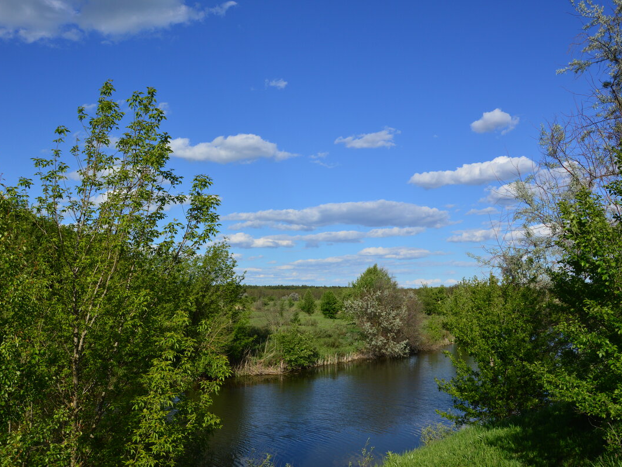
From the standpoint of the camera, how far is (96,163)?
1166cm

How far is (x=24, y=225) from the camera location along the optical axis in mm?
11463

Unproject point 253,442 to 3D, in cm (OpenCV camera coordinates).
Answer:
(-314, 1145, 2361)

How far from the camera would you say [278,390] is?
116 ft

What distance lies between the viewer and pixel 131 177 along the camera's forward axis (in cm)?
1183

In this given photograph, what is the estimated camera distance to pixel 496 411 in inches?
648

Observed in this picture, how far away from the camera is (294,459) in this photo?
21347 mm

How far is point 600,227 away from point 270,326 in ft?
144

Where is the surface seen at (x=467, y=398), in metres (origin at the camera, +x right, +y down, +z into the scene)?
(6.21, 6.51, 16.78)

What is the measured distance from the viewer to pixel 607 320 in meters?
7.59

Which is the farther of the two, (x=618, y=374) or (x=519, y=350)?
(x=519, y=350)

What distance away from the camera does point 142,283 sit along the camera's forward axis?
11.8m

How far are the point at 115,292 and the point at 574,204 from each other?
35.1ft

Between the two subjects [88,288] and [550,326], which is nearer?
[88,288]

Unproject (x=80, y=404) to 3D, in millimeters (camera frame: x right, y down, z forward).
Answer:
(-5509, 4078, 10446)

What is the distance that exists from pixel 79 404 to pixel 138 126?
7.38m

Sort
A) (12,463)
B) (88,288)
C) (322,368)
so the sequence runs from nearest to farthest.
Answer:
(12,463)
(88,288)
(322,368)

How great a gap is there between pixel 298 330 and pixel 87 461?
3579cm

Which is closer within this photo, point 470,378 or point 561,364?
point 561,364

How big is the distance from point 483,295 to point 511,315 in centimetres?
317

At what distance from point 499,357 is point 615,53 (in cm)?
1164

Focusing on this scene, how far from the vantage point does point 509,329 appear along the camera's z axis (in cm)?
1576

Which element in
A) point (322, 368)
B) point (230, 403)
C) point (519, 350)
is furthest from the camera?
point (322, 368)
